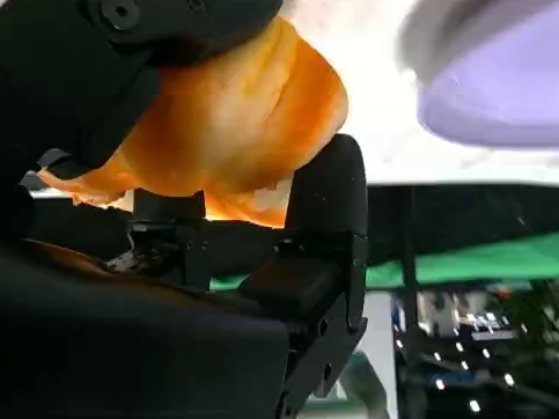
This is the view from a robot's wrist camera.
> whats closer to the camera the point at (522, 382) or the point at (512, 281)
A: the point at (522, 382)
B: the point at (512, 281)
B
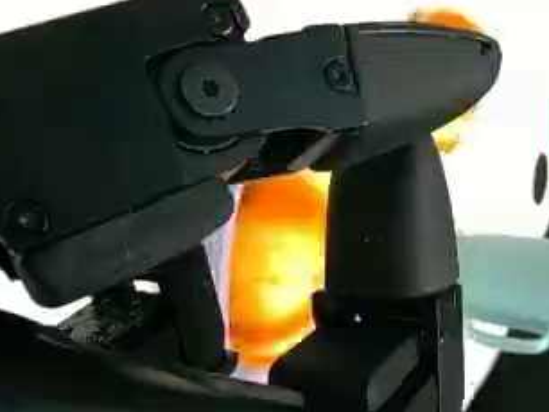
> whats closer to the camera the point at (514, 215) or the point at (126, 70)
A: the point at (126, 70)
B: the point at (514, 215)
A
